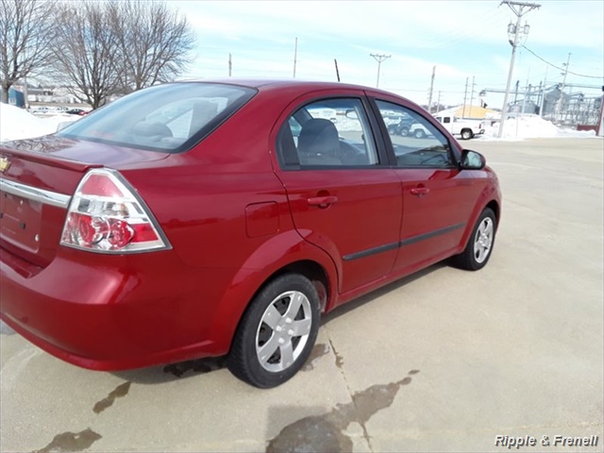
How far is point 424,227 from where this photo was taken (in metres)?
3.51

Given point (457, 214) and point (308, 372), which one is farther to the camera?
point (457, 214)

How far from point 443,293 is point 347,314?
996 mm

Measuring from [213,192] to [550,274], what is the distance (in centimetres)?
388

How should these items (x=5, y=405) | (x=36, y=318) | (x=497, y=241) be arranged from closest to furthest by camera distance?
1. (x=36, y=318)
2. (x=5, y=405)
3. (x=497, y=241)

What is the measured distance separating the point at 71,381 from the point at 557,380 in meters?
2.79

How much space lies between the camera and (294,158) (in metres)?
2.51

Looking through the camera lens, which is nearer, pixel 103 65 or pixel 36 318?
pixel 36 318

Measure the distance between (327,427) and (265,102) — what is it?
168 cm

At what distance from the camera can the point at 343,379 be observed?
2688 millimetres

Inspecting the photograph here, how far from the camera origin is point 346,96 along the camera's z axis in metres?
2.99

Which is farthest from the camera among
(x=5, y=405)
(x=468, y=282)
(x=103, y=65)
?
(x=103, y=65)

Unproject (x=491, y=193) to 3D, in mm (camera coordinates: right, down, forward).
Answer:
(1767, -304, 4391)

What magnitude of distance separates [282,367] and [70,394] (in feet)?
3.68

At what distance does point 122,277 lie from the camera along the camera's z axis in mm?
1863

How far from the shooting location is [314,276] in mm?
2750

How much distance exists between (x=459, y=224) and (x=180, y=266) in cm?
274

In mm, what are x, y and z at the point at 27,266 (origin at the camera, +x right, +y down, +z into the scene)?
(-1229, 180, 2107)

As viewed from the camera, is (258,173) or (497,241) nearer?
(258,173)

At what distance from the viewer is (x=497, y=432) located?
233 cm

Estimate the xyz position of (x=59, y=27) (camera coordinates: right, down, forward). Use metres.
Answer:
(-14.06, -11.54, 27.30)

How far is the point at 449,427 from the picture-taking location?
2346mm

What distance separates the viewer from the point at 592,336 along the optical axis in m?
3.37
